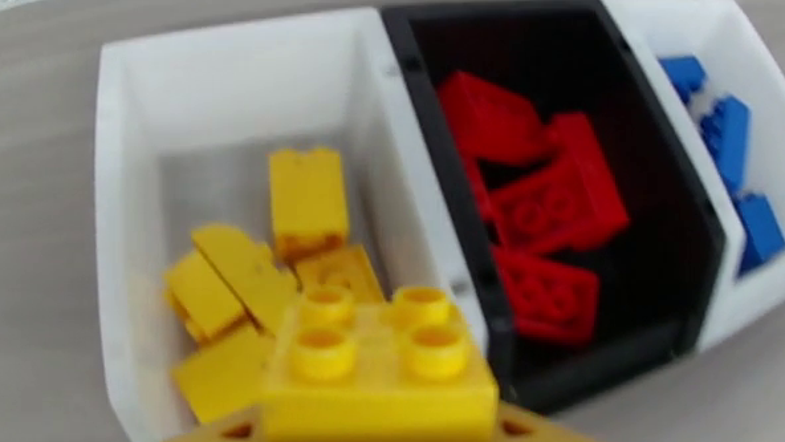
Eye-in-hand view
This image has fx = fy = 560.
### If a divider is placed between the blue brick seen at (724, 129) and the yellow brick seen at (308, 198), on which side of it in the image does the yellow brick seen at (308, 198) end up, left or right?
left

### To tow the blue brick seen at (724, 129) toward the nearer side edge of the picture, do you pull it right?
yes

